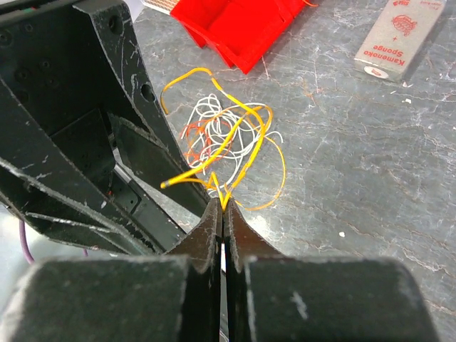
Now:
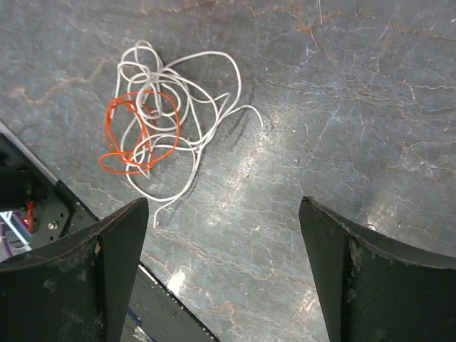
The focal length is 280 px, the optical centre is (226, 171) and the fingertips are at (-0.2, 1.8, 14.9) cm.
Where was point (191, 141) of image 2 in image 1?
[235, 151]
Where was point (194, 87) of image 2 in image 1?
[241, 121]
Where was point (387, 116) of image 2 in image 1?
[353, 140]
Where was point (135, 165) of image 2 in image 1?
[199, 162]
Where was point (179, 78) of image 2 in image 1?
[233, 116]
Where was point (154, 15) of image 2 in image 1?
[219, 82]
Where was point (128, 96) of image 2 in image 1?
[198, 123]
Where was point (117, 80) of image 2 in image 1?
[190, 116]
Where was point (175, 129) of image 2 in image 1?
[226, 144]
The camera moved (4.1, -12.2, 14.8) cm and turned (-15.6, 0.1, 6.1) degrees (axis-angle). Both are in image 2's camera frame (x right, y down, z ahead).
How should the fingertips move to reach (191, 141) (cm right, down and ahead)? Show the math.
In image 1: (235, 151)
Lens distortion: small
With the camera's turn undone = (235, 151) rotated by (15.6, -0.1, -6.1) degrees = (228, 70)
Disparity in y = 70 - 141 = -71 px
Pixels from centre = 70 - 171 = -101 px
Depth = (focal length * move down - pixels from centre * move ahead) / disparity = (280 * (-12.2) - (-101) * 14.8) / (-71) = (-3416 - (-1494.8)) / (-71) = -1921.2 / (-71) = 27.1 cm
Right of the camera = (x - centre x) * depth / focal length = (191 - 226) * 27.1 / 280 = -3.4 cm
Down from the camera = (y - centre y) * depth / focal length = (141 - 171) * 27.1 / 280 = -2.9 cm
From the fingertips = (right, down, depth) - fingertips = (-3.4, -2.9, 27.1) - (-0.2, 1.8, 14.9) = (-3.2, -4.7, 12.2) cm
Between the fingers? no
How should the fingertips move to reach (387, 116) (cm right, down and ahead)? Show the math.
In image 1: (353, 140)
Lens distortion: small
With the camera's turn undone = (353, 140) rotated by (15.6, -0.1, -6.1) degrees = (354, 44)
Disparity in y = 44 - 116 = -72 px
Pixels from centre = 44 - 171 = -127 px
Depth = (focal length * move down - pixels from centre * move ahead) / disparity = (280 * (-12.2) - (-127) * 14.8) / (-72) = (-3416 - (-1879.6)) / (-72) = -1536.4 / (-72) = 21.3 cm
Right of the camera ≈ 12.4 cm
Down from the camera ≈ -4.3 cm
From the fingertips = (right, down, depth) - fingertips = (12.4, -4.3, 21.3) - (-0.2, 1.8, 14.9) = (12.6, -6.1, 6.4) cm
Between the fingers? no
